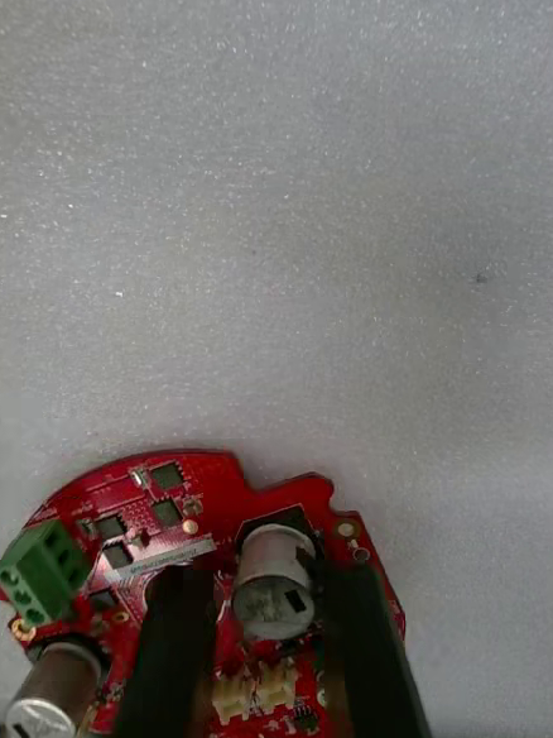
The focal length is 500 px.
Input: How far back from the lens is the board near <120, 503>?
Output: Somewhere near 10.8 cm.
Input: how far apart the board near <120, 503> and the point at <99, 632>
Output: ~3.7 cm
Input: camera to the point at <15, 720> distance pls
Output: The depth is 10.9 cm.
Input: Find the distance between the point at <288, 233> and the camera.
Output: Depth: 8.9 cm.
